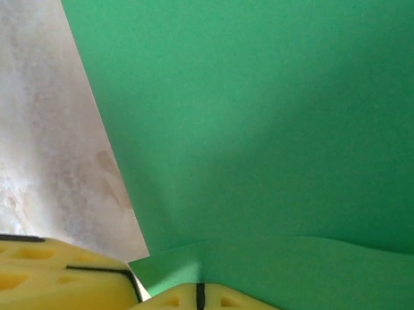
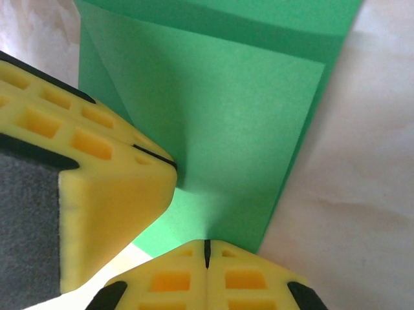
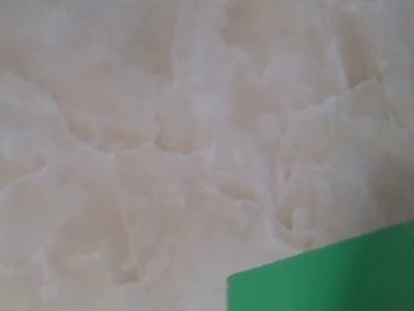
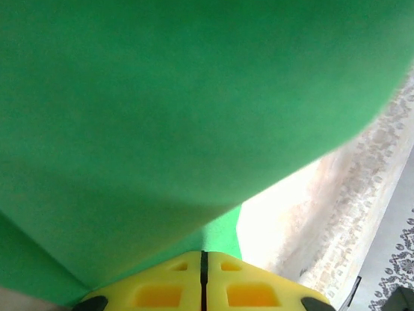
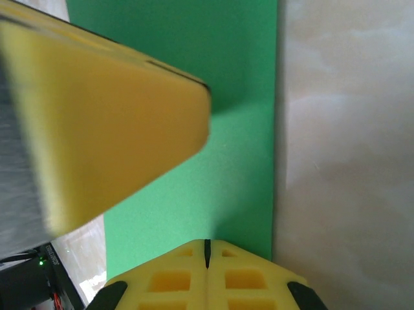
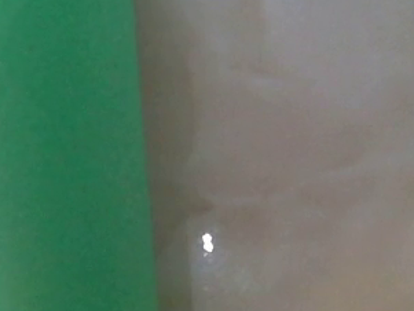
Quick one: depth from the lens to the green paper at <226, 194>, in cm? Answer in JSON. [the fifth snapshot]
{"estimate_cm": 9.3}
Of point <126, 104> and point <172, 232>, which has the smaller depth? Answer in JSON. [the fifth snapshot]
{"estimate": "point <126, 104>"}
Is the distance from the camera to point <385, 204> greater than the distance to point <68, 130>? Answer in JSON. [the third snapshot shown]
{"estimate": true}
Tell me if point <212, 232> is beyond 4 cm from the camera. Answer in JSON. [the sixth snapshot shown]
{"estimate": true}
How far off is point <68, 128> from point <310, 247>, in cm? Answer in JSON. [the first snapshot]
{"estimate_cm": 10.0}
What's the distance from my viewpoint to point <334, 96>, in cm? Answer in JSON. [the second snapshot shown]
{"estimate_cm": 6.2}
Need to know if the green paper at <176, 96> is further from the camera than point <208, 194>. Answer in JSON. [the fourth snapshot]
{"estimate": false}
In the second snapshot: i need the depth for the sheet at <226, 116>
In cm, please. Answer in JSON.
{"estimate_cm": 7.2}
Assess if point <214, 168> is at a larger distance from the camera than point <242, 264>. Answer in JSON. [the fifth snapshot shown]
{"estimate": true}
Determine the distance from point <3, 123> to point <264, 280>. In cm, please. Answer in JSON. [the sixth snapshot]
{"estimate_cm": 3.9}
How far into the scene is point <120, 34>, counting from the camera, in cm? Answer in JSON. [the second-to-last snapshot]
{"estimate_cm": 10.4}
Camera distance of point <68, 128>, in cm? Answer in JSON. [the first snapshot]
{"estimate_cm": 13.0}
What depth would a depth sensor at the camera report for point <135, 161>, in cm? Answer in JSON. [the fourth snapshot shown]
{"estimate_cm": 6.4}
